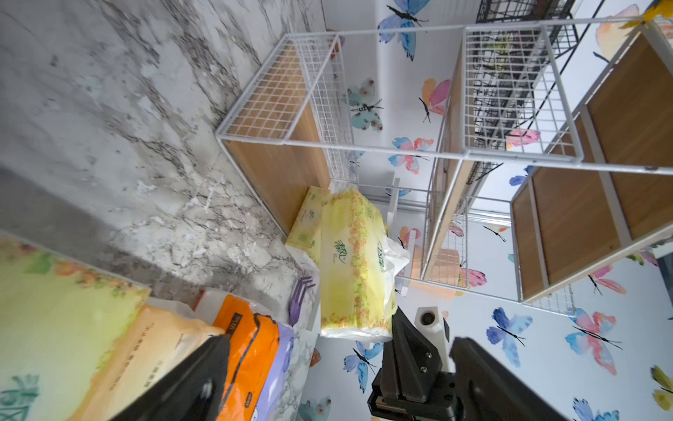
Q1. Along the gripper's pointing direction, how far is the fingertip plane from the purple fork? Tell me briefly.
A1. About 33.1 cm, forward only.

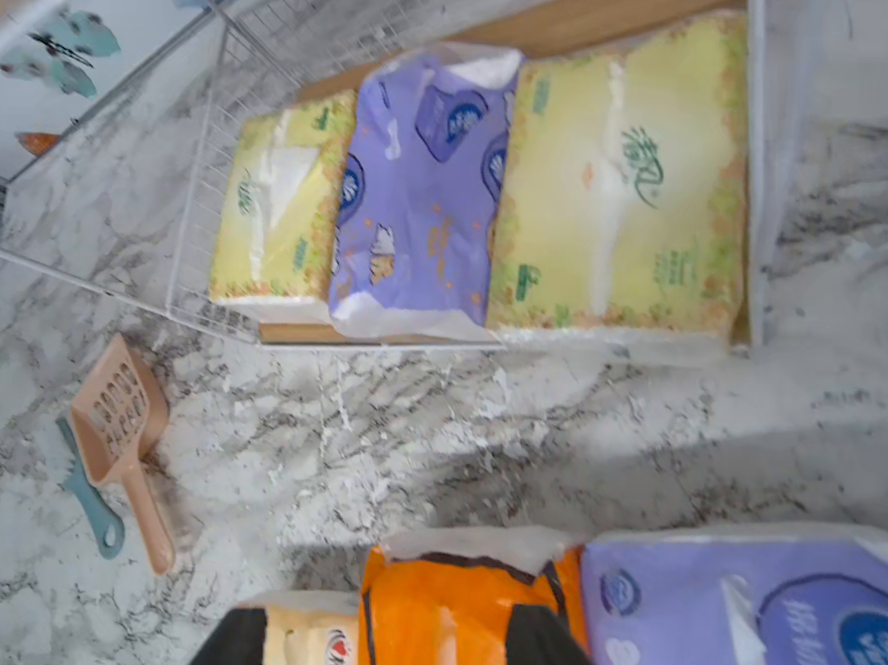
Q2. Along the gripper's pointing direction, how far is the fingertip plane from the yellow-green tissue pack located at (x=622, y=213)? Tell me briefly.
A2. About 15.1 cm, forward only.

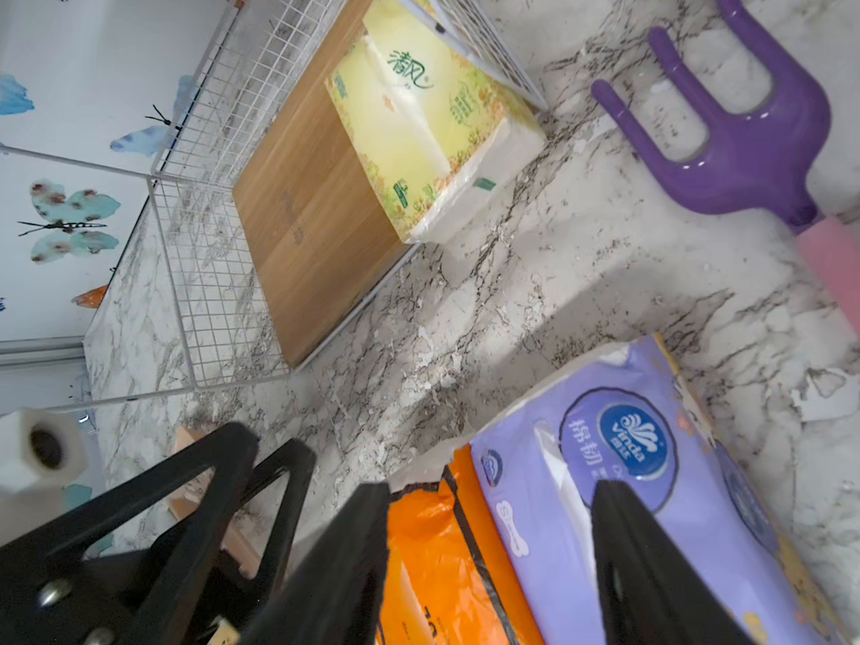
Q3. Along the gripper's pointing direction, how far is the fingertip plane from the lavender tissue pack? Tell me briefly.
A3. About 6.5 cm, forward only.

